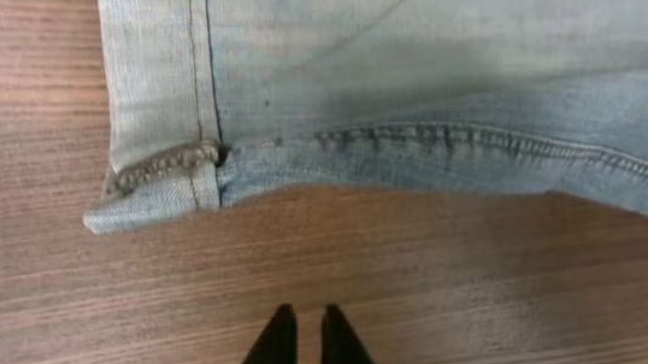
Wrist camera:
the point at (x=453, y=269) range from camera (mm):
182
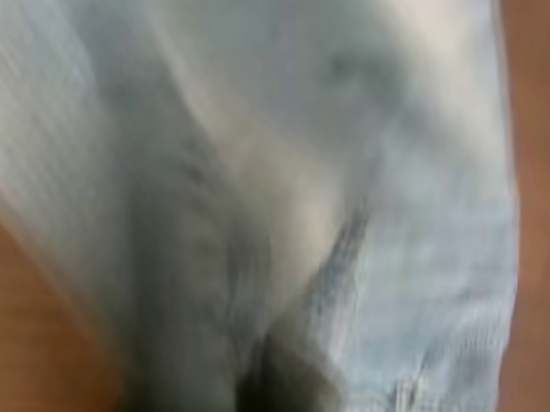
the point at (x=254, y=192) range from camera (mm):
261
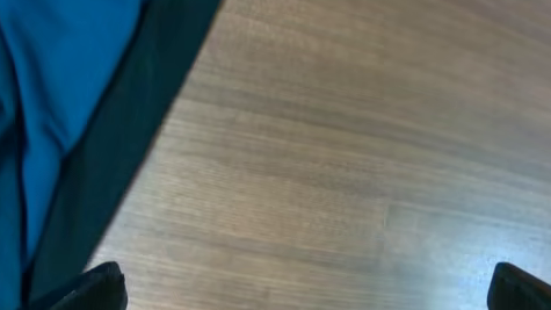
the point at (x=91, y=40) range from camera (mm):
227
